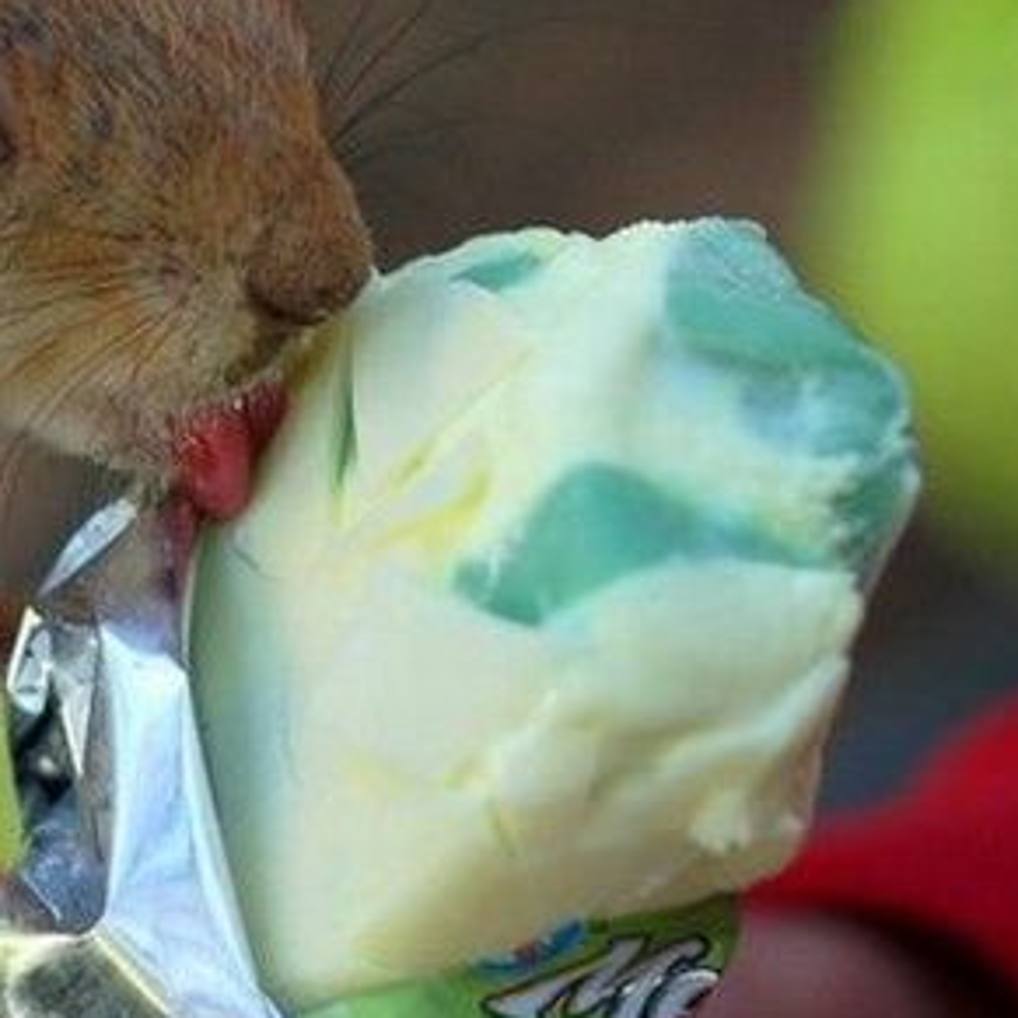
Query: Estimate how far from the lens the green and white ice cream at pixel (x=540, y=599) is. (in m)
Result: 0.327 meters
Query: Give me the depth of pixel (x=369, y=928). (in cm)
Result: 33.2 centimeters
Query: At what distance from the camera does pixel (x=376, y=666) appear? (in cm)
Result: 33.6 centimeters
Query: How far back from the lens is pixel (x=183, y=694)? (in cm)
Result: 34.7 centimeters
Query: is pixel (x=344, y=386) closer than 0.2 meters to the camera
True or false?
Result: false
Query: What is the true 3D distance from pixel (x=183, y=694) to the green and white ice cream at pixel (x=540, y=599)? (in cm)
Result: 3.0 centimeters
